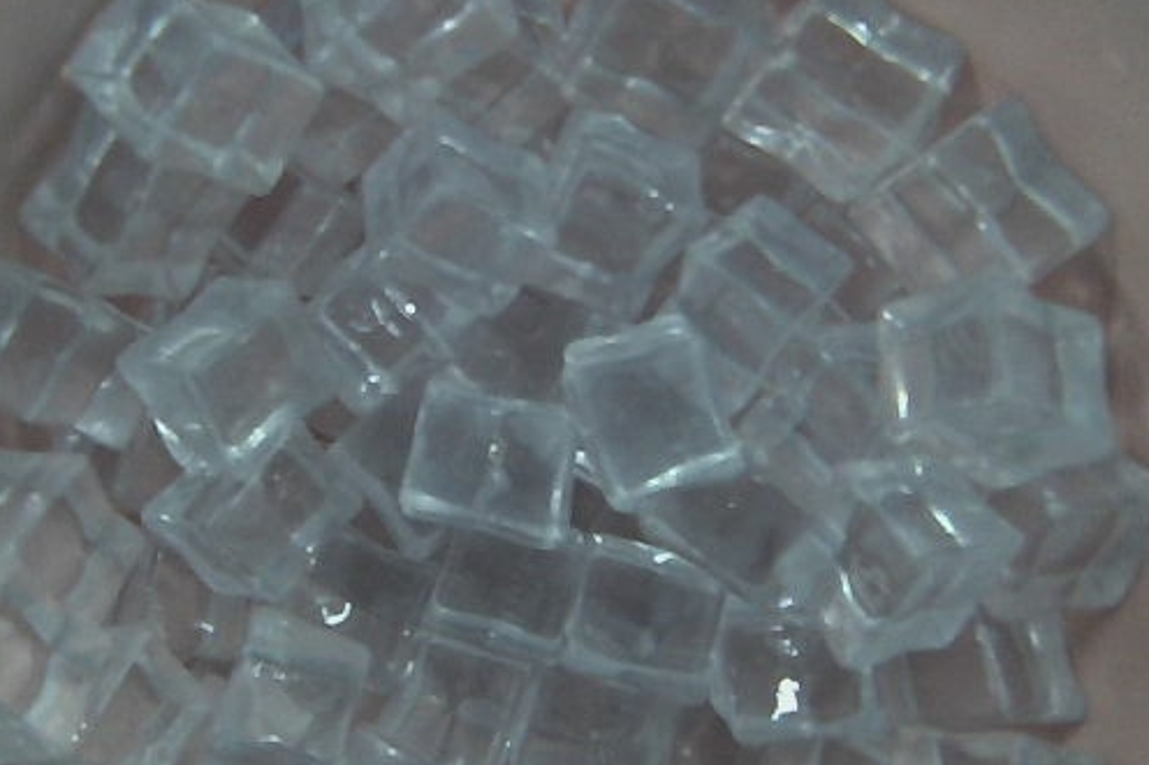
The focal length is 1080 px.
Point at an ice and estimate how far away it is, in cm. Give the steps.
Location: (193, 82)
Edge pixels: (90, 26), (295, 139)
Span in pixels = sqrt((295 - 90)^2 + (139 - 26)^2) = 234 px
Real span ≈ 3.4 cm
Distance from the camera = focal length * real span / span in pixels = 1080 * 3.4 / 234 = 15.7 cm
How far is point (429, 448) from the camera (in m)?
0.18
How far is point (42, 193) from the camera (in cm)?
17.0
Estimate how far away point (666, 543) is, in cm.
18.0
